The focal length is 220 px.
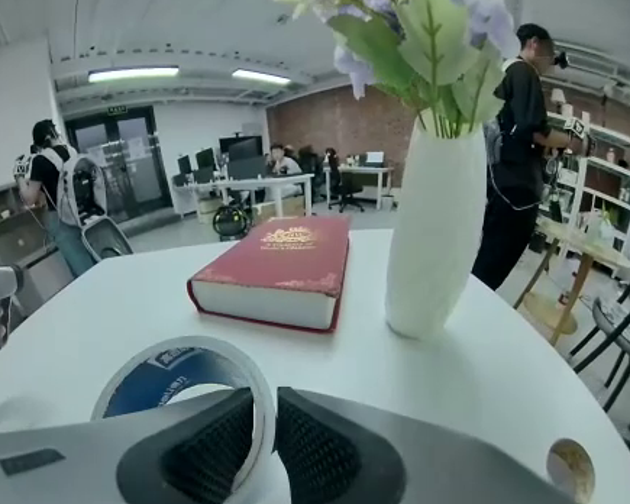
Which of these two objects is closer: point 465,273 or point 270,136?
point 465,273

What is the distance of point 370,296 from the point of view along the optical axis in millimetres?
280

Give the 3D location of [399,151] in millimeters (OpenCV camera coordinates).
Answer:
(1598, -1872, 4024)

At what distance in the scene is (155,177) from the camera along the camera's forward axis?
3808mm

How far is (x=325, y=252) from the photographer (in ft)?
0.93

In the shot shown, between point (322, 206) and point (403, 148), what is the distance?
186.3 centimetres

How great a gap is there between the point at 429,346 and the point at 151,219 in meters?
5.08

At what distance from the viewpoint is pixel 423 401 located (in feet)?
0.48

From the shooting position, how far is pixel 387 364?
18.1 cm

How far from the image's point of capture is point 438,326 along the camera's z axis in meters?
0.20

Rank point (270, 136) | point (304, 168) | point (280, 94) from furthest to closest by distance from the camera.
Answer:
point (270, 136) > point (280, 94) > point (304, 168)

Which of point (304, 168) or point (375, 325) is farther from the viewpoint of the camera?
point (304, 168)

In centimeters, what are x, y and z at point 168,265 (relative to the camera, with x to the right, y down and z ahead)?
(-29.3, 2.2, 38.0)

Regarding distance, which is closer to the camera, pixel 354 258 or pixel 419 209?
pixel 419 209

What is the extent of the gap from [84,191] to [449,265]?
1763 mm

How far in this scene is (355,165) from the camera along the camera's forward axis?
4491 millimetres

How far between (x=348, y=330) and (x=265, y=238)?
200mm

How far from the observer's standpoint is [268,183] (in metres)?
2.30

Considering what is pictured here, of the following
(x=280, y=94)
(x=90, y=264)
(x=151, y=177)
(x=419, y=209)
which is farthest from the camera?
(x=280, y=94)

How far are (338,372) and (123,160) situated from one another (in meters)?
5.22

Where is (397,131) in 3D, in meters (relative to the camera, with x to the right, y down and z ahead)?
(1.578, -2.231, 3.922)

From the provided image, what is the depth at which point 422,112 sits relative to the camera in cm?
14.6
